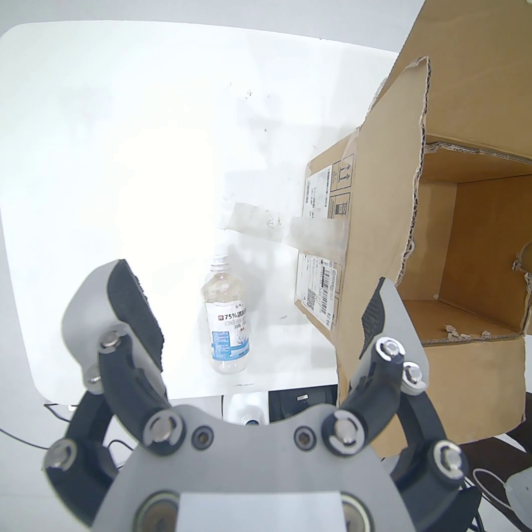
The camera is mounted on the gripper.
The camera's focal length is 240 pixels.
the cardboard box seen at (460, 204) vs the bottle seen at (223, 294) farther - the cardboard box
the bottle seen at (223, 294) grasp width - 5.6 centimeters
length of the bottle seen at (223, 294) - 18.7 centimeters
